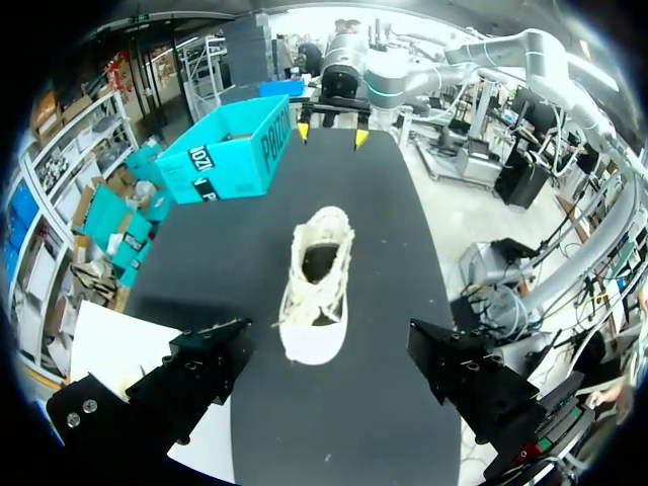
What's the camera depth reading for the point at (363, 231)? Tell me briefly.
Its depth is about 42.7 centimeters.
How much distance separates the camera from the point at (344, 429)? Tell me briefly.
Somewhere near 22.0 centimeters.
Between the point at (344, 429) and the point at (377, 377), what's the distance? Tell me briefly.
Straight line: 9.4 centimeters.
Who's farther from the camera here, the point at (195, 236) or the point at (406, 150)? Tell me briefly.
The point at (406, 150), I'd say.
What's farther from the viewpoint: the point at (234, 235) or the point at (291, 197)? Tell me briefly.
The point at (291, 197) lies farther out.
